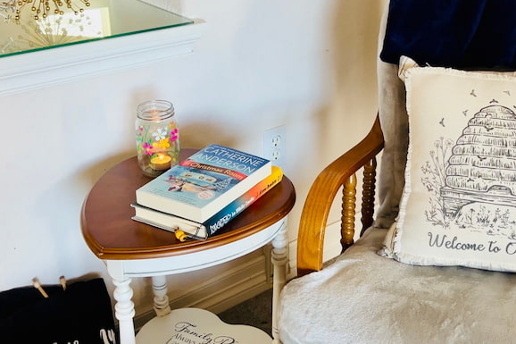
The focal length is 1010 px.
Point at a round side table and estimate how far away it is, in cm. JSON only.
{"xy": [162, 245], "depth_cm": 162.3}
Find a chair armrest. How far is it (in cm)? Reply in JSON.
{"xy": [326, 198], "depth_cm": 174.2}
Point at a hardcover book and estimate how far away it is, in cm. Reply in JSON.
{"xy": [212, 220], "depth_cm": 165.3}
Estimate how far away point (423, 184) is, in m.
1.783
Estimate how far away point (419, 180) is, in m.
1.789
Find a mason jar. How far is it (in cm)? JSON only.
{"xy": [156, 137], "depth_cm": 180.3}
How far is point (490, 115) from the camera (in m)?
1.754
